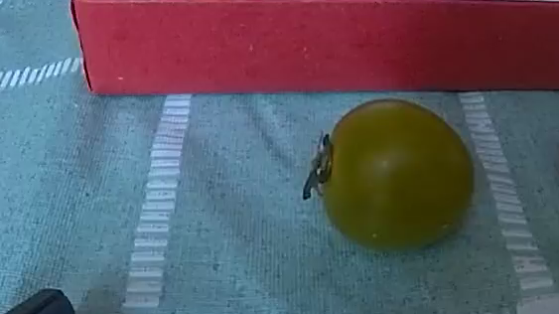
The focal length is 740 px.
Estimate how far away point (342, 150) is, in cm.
16.5
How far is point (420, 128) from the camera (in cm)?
16.4
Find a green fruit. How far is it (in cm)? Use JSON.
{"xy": [393, 172], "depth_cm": 16.0}
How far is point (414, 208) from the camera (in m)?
0.161
